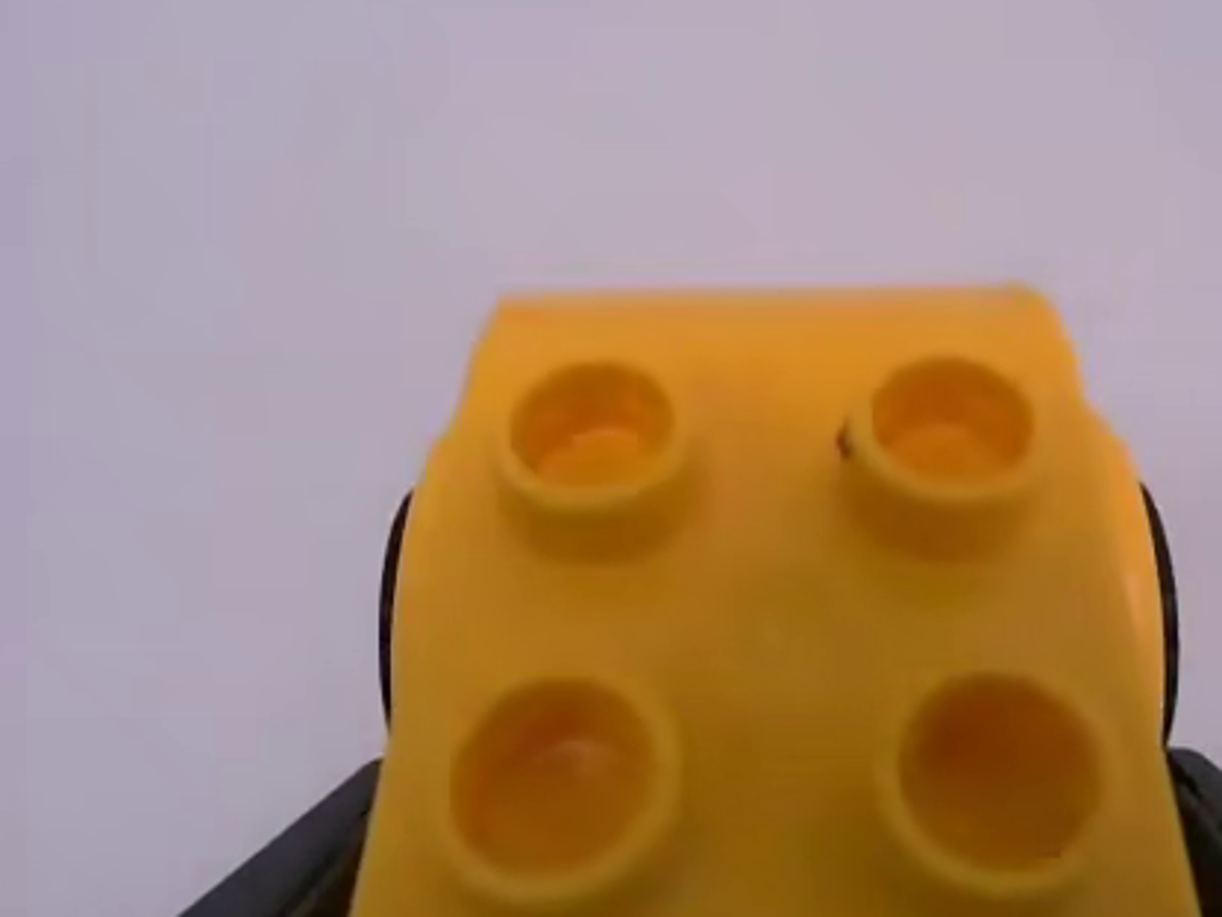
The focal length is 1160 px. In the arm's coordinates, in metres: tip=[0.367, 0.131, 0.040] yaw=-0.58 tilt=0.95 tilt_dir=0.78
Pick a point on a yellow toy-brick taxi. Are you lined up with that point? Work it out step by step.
Yellow toy-brick taxi: pixel (779, 656)
Where the gripper would land if it went straight down: (790, 824)
Error right in the picture ≈ -0.011 m
Error up in the picture ≈ 0.005 m
Picture right, in the arm's axes = (cos(yaw), sin(yaw)) = (cos(-0.58), sin(-0.58)) = (0.836, -0.548)
Picture up, in the arm's axes = (-sin(yaw), cos(yaw)) = (0.548, 0.836)
Move = error right · picture right + error up · picture up = -0.011 · (0.836, -0.548) + 0.005 · (0.548, 0.836) = (-0.006, 0.010) m
New position = tip + move = (0.367, 0.131) + (-0.006, 0.010) = (0.361, 0.141) m
Length of the move = √((-0.006)² + 0.010²) = 0.012 m
Lined up (within 0.02 m)? 0.012 < 0.02, so yes
